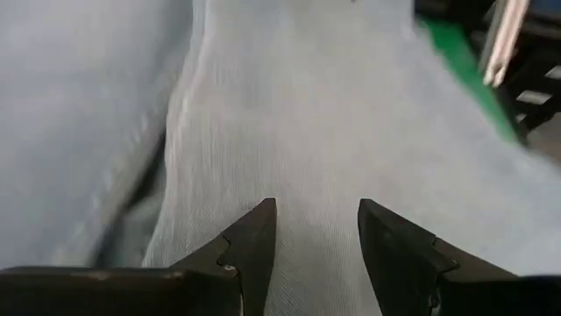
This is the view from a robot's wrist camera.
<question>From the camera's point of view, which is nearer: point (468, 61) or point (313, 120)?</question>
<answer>point (313, 120)</answer>
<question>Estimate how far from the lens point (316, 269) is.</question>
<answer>14.1 cm</answer>
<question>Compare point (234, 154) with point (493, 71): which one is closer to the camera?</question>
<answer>point (234, 154)</answer>
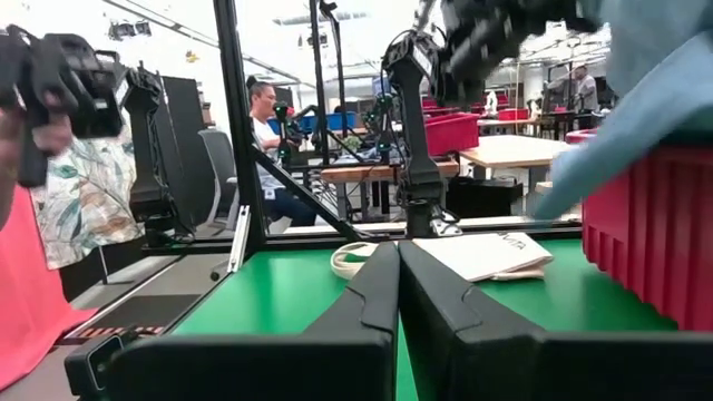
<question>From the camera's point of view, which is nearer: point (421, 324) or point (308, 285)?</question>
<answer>point (421, 324)</answer>
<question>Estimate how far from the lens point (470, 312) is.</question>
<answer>6.3 cm</answer>
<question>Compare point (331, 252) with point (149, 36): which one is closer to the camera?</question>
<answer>point (331, 252)</answer>
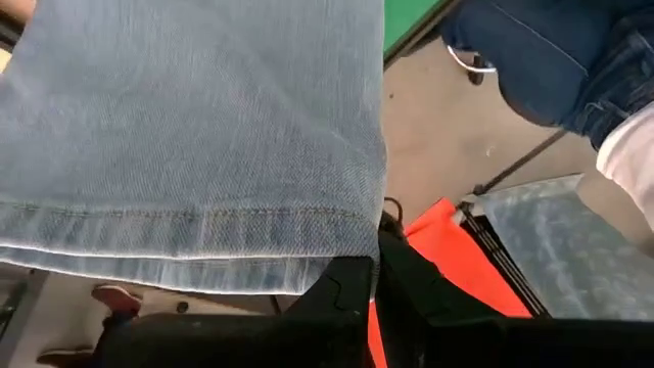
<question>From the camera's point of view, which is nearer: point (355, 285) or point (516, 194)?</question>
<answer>point (355, 285)</answer>
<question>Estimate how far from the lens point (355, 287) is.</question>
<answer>6.7 cm</answer>
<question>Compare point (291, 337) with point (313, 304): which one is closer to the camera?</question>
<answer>point (291, 337)</answer>
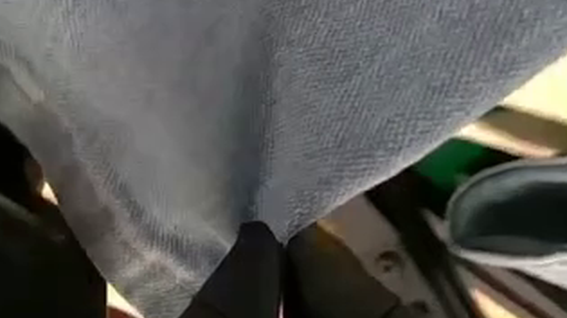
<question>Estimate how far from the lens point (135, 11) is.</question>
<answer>11.8 cm</answer>
